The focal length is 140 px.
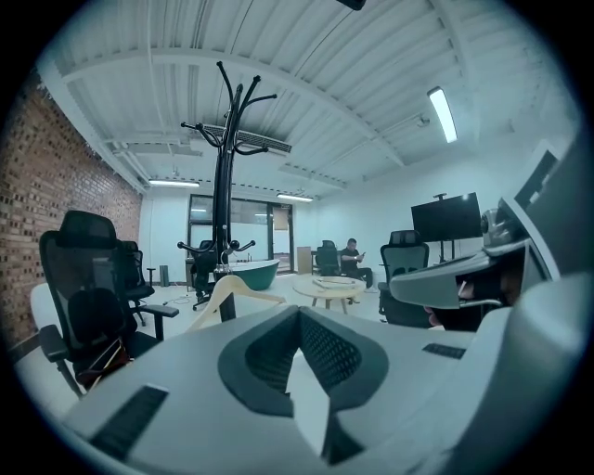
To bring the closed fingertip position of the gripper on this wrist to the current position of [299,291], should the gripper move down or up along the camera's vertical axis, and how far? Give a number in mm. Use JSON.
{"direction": "down", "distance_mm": 570}

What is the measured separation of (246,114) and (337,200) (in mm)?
5225

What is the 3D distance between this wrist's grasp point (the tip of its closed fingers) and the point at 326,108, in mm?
3117

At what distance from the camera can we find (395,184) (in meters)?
4.221

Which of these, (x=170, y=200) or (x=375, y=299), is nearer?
(x=375, y=299)

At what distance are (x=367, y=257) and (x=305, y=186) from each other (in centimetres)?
408.1

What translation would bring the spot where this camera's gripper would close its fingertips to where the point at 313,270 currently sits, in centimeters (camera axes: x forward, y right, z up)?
(711.9, 84.4, -199.1)

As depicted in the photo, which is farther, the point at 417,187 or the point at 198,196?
the point at 198,196

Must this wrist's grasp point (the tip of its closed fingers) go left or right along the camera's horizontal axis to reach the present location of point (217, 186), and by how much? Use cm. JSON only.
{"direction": "left", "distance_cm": 35.5}

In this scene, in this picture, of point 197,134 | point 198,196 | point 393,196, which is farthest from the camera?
point 198,196

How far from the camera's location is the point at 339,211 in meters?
6.425

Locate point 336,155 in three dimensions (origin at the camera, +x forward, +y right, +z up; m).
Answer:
(4.029, 1.236, 2.401)

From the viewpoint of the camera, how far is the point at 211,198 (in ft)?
18.863

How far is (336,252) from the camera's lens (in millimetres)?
4062

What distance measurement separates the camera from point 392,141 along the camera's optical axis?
313.1 cm

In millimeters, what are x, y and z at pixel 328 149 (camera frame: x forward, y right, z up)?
(3786, 919, 2430)

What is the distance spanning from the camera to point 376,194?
4874 millimetres

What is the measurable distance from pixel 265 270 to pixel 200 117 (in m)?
4.636

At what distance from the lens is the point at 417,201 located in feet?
11.927

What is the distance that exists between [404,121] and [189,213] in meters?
7.944

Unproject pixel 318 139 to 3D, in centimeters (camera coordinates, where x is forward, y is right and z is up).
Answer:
(335.2, 58.1, 246.3)

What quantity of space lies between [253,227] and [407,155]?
22.801 ft

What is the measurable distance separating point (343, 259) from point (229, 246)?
3935 millimetres

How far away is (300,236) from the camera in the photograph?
7484mm

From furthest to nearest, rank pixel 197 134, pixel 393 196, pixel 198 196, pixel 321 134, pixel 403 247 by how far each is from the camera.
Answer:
pixel 198 196 → pixel 393 196 → pixel 321 134 → pixel 197 134 → pixel 403 247

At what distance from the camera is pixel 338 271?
12.229 ft

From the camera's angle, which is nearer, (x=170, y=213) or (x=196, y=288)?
(x=196, y=288)
